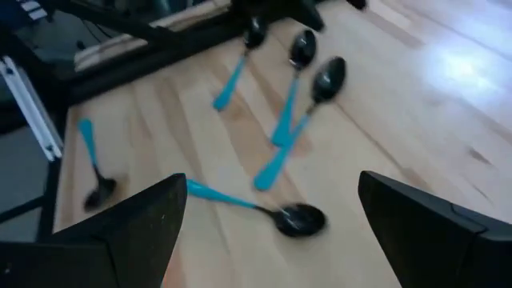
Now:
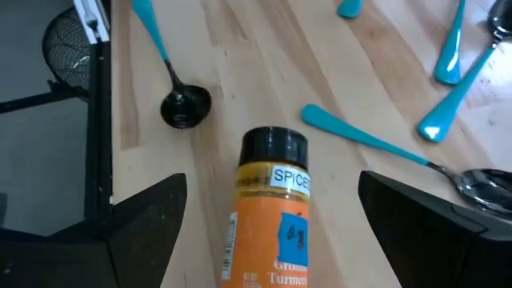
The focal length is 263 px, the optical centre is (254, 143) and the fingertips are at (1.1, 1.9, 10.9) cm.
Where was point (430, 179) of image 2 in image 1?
[259, 218]
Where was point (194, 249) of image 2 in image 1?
out of view
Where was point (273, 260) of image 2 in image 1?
out of view
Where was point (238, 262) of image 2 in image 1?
out of view
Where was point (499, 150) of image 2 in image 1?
[308, 187]
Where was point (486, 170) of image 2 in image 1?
[298, 204]
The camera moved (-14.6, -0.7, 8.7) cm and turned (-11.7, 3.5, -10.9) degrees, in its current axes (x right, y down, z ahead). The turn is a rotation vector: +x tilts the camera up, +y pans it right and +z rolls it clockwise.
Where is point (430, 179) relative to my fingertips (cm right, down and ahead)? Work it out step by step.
Match in image 1: (259, 218)
Lens distortion: small
With the camera's turn undone = (259, 218) rotated by (11.7, -3.5, 10.9) degrees = (234, 161)
Shift in x = 234 - 430 = -196 px
Pixels from centre = 234 - 254 = -20 px
Depth = (focal length * move right - pixels from centre * move ahead) / shift = (263 * (-14.6) - (-20) * 8.7) / (-196) = (-3839.8 - (-174)) / (-196) = -3665.8 / (-196) = 18.7 cm
Right of the camera ≈ 12.7 cm
Down from the camera ≈ 2.6 cm
From the fingertips = (right, down, depth) - fingertips = (12.7, 2.6, 18.7) - (1.1, 1.9, 10.9) = (11.6, 0.7, 7.8) cm
Would the fingertips close on that exact spot? no
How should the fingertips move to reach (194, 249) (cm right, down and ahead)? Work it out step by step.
Match in image 1: out of view, so can't triangulate
Depth ≈ 17.2 cm
Right of the camera = (x - centre x) * depth / focal length = (194 - 254) * 17.2 / 263 = -3.9 cm
Down from the camera = (y - centre y) * depth / focal length = (249 - 143) * 17.2 / 263 = 6.9 cm
From the fingertips = (right, down, depth) - fingertips = (-3.9, 6.9, 17.2) - (1.1, 1.9, 10.9) = (-5.0, 5.0, 6.3) cm
Would the fingertips close on that exact spot? no
